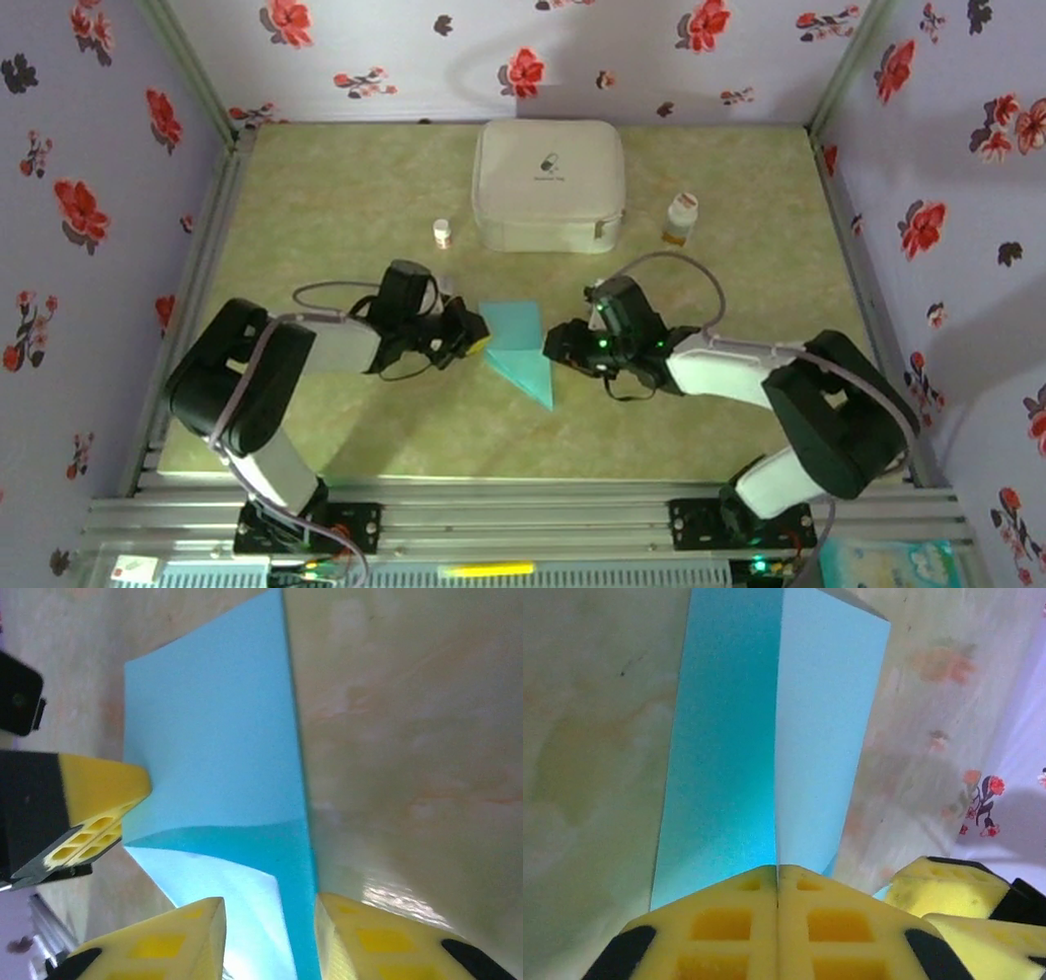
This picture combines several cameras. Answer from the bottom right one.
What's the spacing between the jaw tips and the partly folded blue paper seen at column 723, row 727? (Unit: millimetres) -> Something like 34 millimetres.
